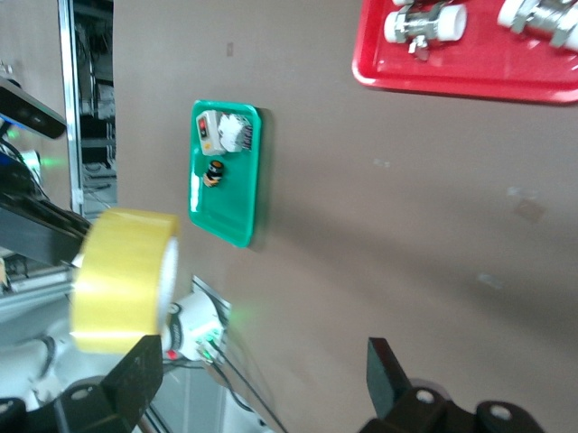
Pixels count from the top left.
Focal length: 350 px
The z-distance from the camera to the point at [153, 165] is 1170 millimeters.
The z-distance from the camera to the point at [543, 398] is 474 millimeters.
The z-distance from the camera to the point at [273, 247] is 812 millimeters.
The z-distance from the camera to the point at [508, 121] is 456 millimeters.
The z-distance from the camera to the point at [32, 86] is 2127 millimeters.
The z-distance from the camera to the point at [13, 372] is 729 millimeters.
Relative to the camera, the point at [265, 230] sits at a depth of 821 millimeters.
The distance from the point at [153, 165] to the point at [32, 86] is 1606 millimeters.
